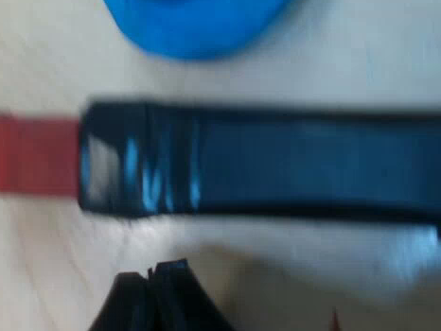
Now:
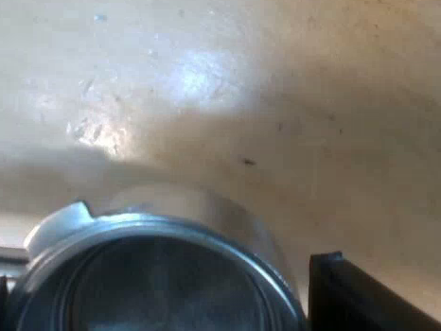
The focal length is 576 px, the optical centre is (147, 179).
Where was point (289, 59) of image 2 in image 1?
out of view
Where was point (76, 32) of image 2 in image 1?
out of view
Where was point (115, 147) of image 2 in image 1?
out of view
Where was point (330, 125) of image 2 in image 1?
out of view
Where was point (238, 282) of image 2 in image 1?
out of view
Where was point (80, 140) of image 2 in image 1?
out of view
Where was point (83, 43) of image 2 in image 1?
out of view
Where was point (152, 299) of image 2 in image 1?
out of view
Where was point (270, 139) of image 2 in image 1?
out of view
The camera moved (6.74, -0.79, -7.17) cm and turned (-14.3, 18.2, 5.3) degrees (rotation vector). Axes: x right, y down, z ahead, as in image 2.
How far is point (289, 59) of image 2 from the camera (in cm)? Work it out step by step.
Match in image 1: out of view, so can't triangulate
Depth by eye ≈ 16.0 cm
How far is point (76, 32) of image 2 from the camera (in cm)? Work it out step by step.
Match in image 1: out of view, so can't triangulate
Depth by eye ≈ 17.1 cm
